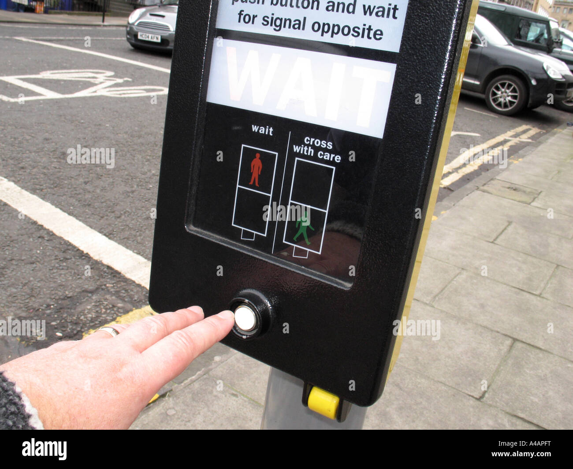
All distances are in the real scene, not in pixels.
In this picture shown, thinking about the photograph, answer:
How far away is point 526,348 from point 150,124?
4.24m

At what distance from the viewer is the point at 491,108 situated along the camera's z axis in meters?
10.0

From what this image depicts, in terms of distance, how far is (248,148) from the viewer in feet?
3.13

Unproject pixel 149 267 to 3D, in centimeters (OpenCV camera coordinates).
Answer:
(-79, 19, 315)

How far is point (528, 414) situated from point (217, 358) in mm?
1461

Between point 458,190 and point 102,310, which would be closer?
point 102,310

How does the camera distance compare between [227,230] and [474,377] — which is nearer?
[227,230]

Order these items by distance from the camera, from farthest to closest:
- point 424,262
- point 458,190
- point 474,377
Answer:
point 458,190 > point 424,262 > point 474,377

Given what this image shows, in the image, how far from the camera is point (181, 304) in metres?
1.06

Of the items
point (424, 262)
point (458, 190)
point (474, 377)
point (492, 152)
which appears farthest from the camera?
point (492, 152)

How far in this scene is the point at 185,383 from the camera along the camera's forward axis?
7.89 feet

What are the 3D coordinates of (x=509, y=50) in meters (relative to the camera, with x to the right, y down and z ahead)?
(3.86, -3.18, 9.47)

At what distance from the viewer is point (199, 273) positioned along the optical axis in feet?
3.34

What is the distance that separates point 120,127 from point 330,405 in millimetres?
5008

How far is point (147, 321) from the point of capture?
868 millimetres

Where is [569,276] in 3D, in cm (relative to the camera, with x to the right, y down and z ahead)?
(204, 30, 393)

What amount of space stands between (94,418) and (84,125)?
200 inches

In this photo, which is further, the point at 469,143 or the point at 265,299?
the point at 469,143

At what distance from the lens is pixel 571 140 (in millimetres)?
8898

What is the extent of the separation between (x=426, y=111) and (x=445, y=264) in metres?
3.26

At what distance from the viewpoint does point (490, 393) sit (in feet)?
8.56

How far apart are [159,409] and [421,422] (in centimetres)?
113

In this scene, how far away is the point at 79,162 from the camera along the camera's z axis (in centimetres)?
442
